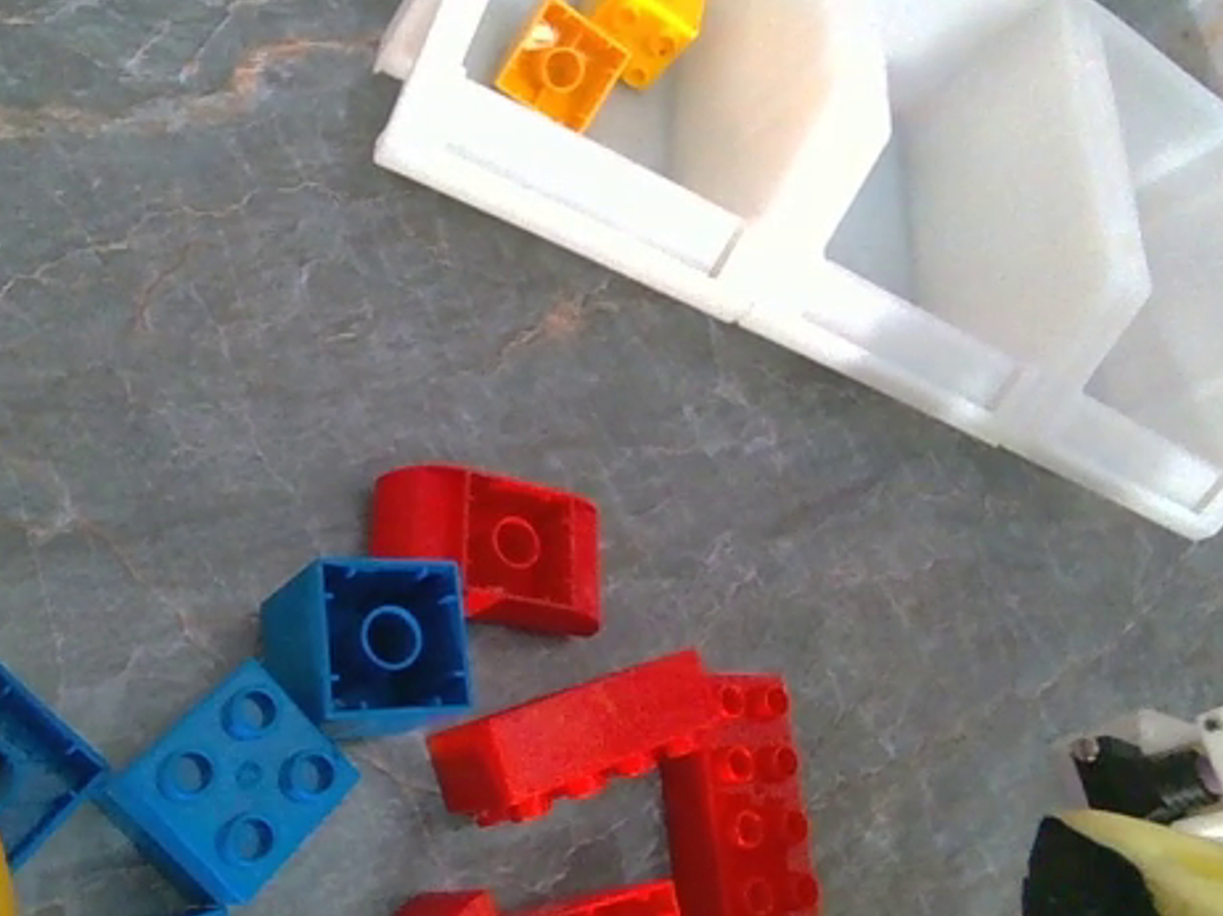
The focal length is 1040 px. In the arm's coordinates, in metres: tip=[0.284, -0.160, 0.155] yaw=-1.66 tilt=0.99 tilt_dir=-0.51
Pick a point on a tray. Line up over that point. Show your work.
Tray: at (565, 152)
Where the gripper would land: (154, 907)
Error right in the image ≈ 0.076 m
Error up in the image ≈ 0.187 m
Image right, in the arm's axes = (cos(yaw), sin(yaw)) = (cos(-1.66), sin(-1.66)) = (-0.089, -0.996)
Image up, in the arm's axes = (-sin(yaw), cos(yaw)) = (0.996, -0.089)
Move = error right × image right + error up × image up = 0.076 × (-0.089, -0.996) + 0.187 × (0.996, -0.089) = (0.179, -0.092) m
Target = tip + move = (0.284, -0.160) + (0.179, -0.092) = (0.463, -0.252) m
Length of the move = √(0.179² + (-0.092)²) = 0.201 m
Lined up already (within 0.02 m)? 0.201 ≥ 0.02, so no
